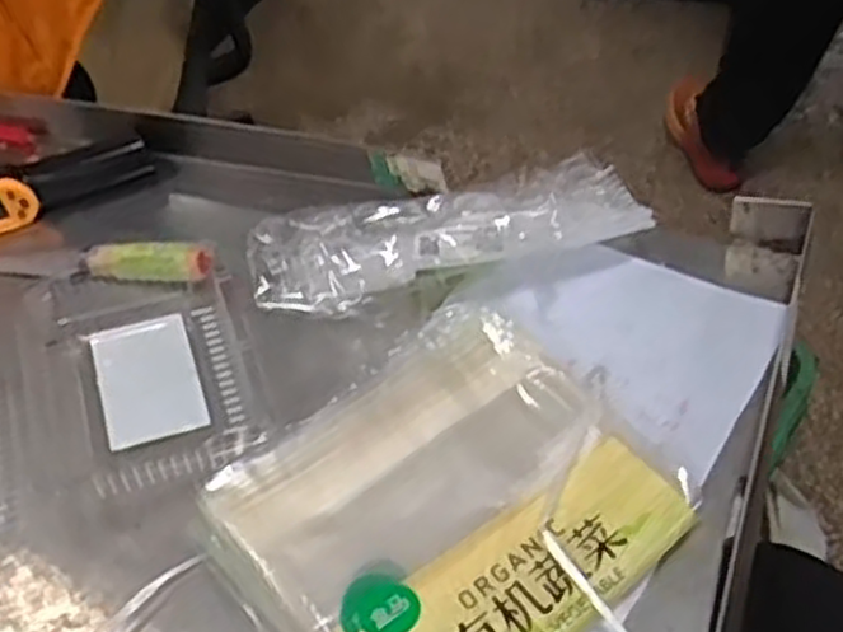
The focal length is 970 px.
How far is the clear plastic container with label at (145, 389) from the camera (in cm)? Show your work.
Endpoints: (49, 349), (249, 349)
True span ≈ 12.9 cm
Span in the image = 249 - 49 = 200 px
Distance = focal length · true span / span in the image = 970 · 12.9 / 200 = 62.6 cm
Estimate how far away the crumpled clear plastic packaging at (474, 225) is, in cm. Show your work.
Endpoints: (251, 279), (639, 201)
True span ≈ 26.1 cm
Span in the image = √((639 - 251)² + (279 - 201)²) = 396 px
Distance = focal length · true span / span in the image = 970 · 26.1 / 396 = 63.9 cm
